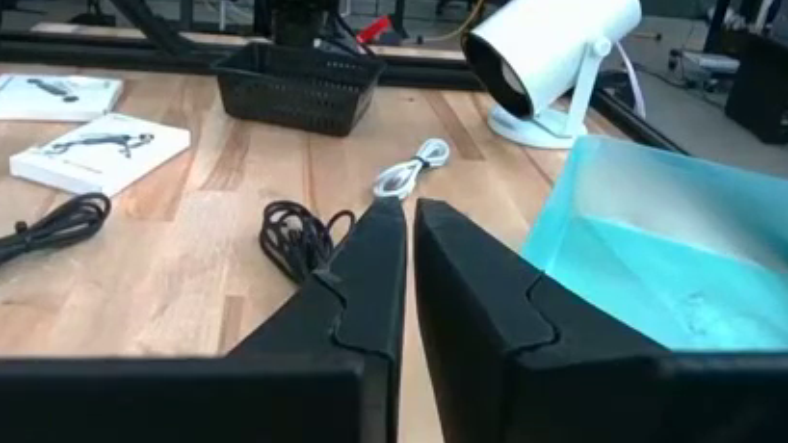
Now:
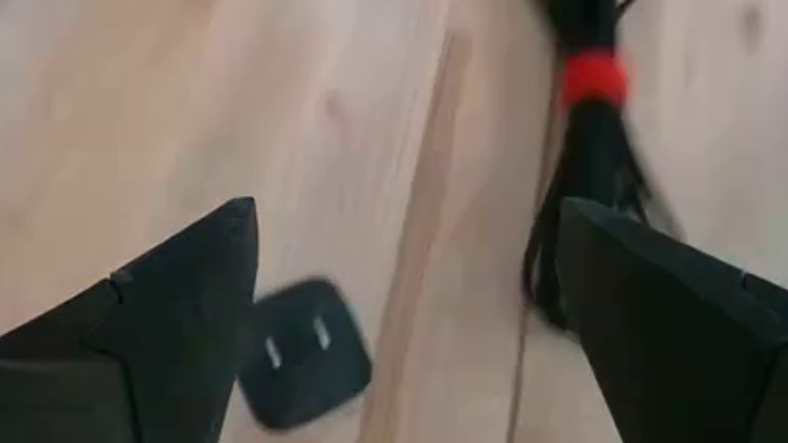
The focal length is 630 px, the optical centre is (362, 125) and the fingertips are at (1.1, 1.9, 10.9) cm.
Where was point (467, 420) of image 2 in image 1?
out of view
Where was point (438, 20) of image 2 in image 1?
[218, 293]
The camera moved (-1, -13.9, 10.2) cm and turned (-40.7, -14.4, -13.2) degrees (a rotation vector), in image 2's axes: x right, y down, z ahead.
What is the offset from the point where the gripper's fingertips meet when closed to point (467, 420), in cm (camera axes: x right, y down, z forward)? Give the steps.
In image 1: out of view, so can't triangulate
Estimated depth ≈ 19.3 cm
Right of the camera = (x − centre x) × depth / focal length = (467 − 362) × 19.3 / 630 = 3.2 cm
Down from the camera = (y − centre y) × depth / focal length = (420 − 125) × 19.3 / 630 = 9.0 cm
From the fingertips = (right, down, depth) − fingertips = (3.2, 9.0, 19.3) − (1.1, 1.9, 10.9) = (2.1, 7.1, 8.4) cm
Is that point where the fingertips would close? no
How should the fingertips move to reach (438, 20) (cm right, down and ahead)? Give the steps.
In image 1: (218, 293)
Lens distortion: small
Without the rotation = (218, 293) rotated by (40.7, 14.4, 13.2) degrees = (399, -197)
Shift in y = -197 − 20 = -217 px
Pixels from centre = -197 − 125 = -322 px
Depth = (focal length × move down − pixels from centre × move ahead) / shift = (630 × (-13.9) − (-322) × 10.2) / (-217) = (-8757 − (-3284.4)) / (-217) = -5472.6 / (-217) = 25.2 cm
Right of the camera = (x − centre x) × depth / focal length = (438 − 362) × 25.2 / 630 = 3.0 cm
Down from the camera = (y − centre y) × depth / focal length = (20 − 125) × 25.2 / 630 = -4.2 cm
From the fingertips = (right, down, depth) − fingertips = (3.0, -4.2, 25.2) − (1.1, 1.9, 10.9) = (1.9, -6.1, 14.3) cm
Is that point where the fingertips would close? no
